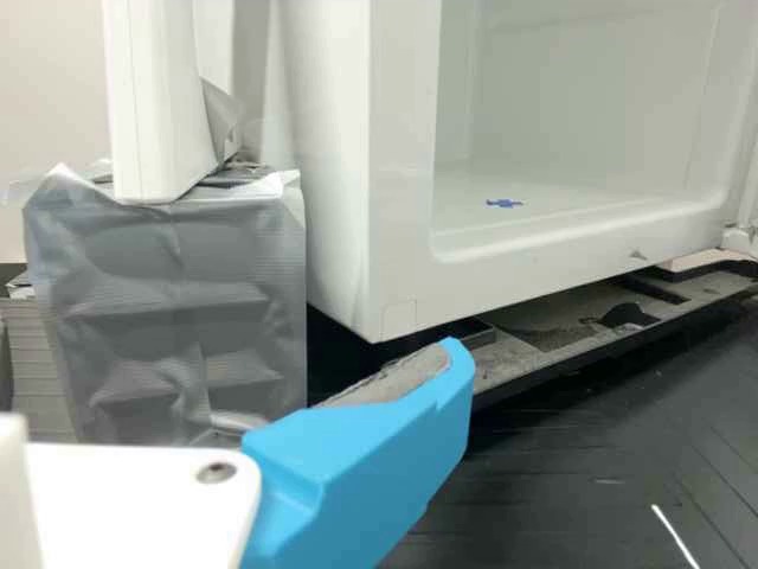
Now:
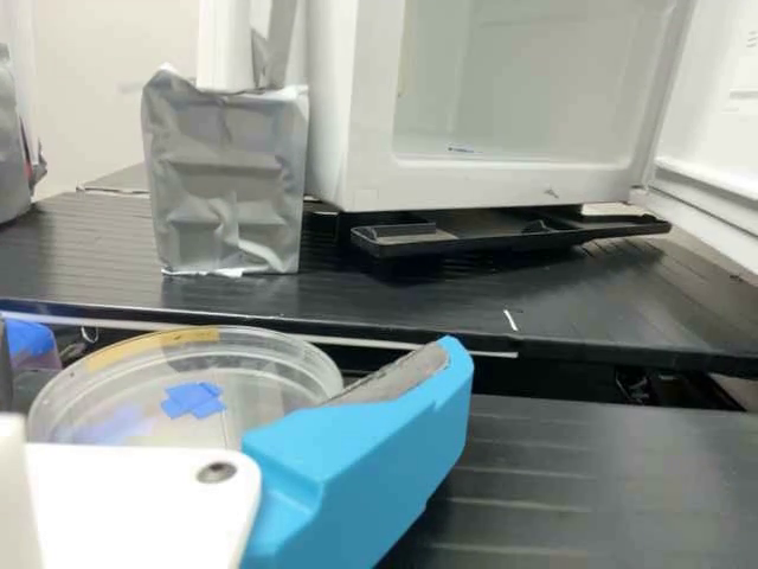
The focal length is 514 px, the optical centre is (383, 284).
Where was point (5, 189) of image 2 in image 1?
out of view
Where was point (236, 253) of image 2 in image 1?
[208, 431]
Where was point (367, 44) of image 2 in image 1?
[388, 95]
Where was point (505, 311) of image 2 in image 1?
[652, 503]
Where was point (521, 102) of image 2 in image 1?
[558, 124]
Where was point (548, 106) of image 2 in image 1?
[597, 127]
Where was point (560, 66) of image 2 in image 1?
[610, 78]
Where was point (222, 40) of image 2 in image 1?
[148, 117]
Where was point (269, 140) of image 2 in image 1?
[245, 262]
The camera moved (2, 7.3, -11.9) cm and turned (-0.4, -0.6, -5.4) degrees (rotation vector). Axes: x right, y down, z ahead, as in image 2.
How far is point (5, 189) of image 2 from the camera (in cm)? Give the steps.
In image 1: out of view, so can't triangulate
Estimated depth ≈ 39.9 cm
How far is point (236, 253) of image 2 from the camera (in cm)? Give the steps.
In image 1: (208, 431)
Lens distortion: small
With the camera's turn undone = (208, 431) rotated by (0.4, 0.6, 5.4) degrees = (202, 410)
Disparity in y = 410 − 253 = 157 px
Pixels from centre = 410 − 284 = 126 px
Depth = (focal length × move down − pixels from centre × move ahead) ÷ disparity = (514 × 7.3 − 126 × (-11.9)) ÷ 157 = (3752.2 − (-1499.4)) ÷ 157 = 5251.6 ÷ 157 = 33.4 cm
